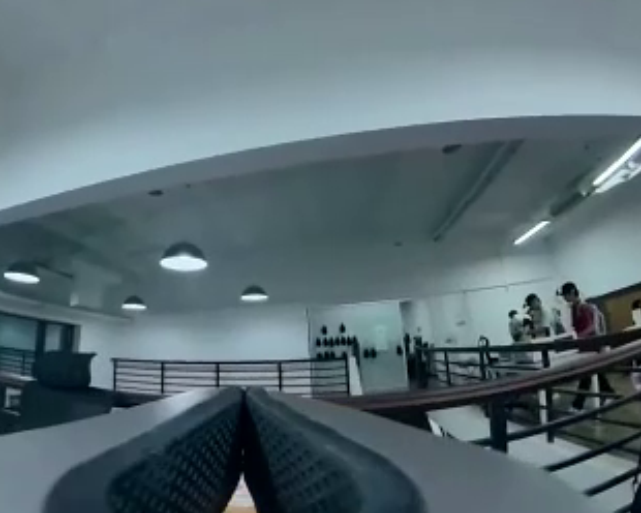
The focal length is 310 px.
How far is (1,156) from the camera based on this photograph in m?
2.167

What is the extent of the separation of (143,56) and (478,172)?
224.41 inches

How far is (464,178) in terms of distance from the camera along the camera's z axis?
5816 millimetres

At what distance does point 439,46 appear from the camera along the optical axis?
2.079 m

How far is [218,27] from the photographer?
7.615 feet

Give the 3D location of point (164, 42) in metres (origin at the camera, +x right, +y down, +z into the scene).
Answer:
(-1.391, -2.055, 2.344)

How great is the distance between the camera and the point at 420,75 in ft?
6.560

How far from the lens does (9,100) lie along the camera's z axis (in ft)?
7.633

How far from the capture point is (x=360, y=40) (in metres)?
2.140

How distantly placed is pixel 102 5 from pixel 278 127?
99.45 inches

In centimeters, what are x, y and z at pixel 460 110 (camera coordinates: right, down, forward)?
(92.3, -90.0, 189.2)

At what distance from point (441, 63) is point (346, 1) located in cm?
106.8

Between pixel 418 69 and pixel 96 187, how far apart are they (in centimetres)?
254.3

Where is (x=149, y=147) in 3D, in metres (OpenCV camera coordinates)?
(-1.218, -0.798, 1.976)

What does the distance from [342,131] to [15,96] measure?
3974mm

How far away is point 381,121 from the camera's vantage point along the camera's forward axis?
1899 millimetres

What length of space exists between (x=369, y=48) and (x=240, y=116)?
1.099 meters

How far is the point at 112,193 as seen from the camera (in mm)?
2066
